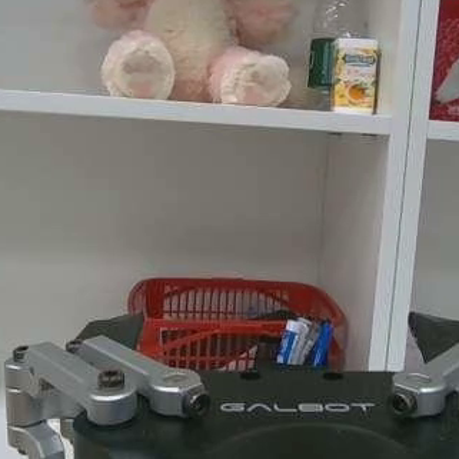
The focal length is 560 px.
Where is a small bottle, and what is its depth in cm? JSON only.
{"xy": [338, 19], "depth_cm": 61.7}
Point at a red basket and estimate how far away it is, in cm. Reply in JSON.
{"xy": [202, 325], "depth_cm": 59.5}
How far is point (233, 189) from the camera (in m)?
0.773
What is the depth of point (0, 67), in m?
0.718
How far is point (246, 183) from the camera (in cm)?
77.4
